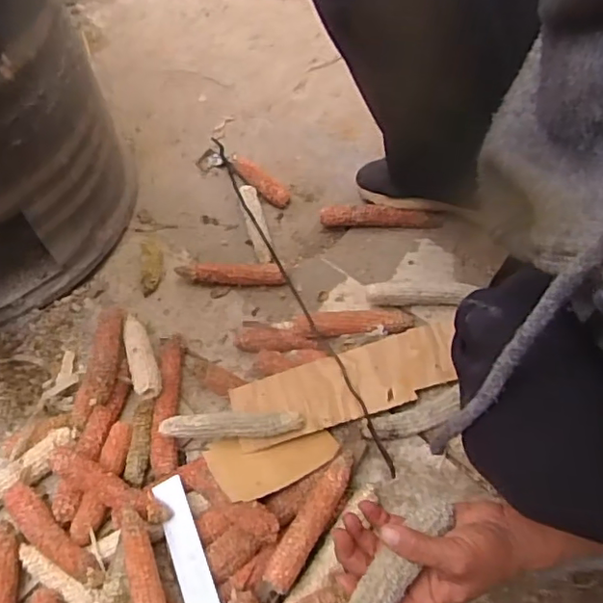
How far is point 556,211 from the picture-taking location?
240 millimetres

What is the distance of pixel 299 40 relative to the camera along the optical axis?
0.971 m

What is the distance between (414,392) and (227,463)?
0.211 meters

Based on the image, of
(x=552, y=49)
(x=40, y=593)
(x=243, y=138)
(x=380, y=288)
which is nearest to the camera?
(x=552, y=49)

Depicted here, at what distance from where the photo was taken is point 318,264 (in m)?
0.758

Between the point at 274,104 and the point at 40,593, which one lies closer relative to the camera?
the point at 40,593

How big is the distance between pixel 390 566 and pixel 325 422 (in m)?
0.220

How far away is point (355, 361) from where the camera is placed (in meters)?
0.648

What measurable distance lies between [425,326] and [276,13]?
2.236 ft

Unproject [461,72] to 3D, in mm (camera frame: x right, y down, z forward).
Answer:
(149, -213, 537)

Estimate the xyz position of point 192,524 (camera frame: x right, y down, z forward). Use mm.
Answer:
(-108, 220, 568)

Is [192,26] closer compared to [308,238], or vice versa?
[308,238]

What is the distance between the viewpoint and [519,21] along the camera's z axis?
1.575ft

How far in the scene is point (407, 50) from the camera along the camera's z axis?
526 mm

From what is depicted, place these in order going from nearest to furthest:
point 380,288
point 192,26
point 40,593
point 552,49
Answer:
point 552,49 → point 40,593 → point 380,288 → point 192,26

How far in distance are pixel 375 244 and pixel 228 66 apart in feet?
1.414

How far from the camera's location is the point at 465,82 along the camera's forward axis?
1.795ft

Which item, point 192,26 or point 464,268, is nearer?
point 464,268

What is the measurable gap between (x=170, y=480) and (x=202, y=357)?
155 mm

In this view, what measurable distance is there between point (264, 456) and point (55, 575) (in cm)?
22.7

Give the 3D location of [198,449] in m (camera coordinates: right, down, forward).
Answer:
(-0.113, 0.163, 0.636)

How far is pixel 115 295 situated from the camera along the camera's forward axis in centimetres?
74.6

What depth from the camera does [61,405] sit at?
2.196 feet
